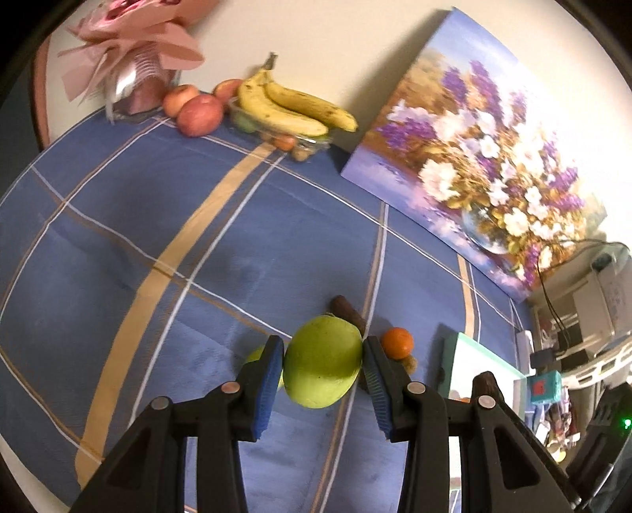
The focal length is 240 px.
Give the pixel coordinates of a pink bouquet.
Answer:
(134, 59)

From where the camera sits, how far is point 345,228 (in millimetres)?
339

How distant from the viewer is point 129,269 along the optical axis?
0.636 ft

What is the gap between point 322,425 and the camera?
210mm

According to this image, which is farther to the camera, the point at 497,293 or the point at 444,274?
the point at 497,293

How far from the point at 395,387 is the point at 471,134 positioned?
1.367 feet

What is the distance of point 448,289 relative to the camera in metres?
0.38

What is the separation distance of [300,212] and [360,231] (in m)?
0.09

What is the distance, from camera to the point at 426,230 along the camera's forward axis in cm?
43.7

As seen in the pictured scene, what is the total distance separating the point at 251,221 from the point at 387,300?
20.1cm

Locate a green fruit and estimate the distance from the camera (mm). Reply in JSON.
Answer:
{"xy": [322, 363], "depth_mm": 103}

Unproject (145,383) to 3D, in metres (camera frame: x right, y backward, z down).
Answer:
(-0.155, -0.160, 0.095)

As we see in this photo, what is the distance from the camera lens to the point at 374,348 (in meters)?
0.10

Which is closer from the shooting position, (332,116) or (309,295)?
(309,295)

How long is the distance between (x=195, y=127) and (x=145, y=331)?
0.30 metres

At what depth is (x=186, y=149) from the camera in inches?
11.42

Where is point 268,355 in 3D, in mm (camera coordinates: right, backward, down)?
(-21, -94, 32)

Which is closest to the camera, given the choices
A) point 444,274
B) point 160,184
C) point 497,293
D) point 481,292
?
point 160,184

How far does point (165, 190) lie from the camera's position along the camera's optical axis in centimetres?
24.8

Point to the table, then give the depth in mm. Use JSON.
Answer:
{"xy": [119, 221], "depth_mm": 205}
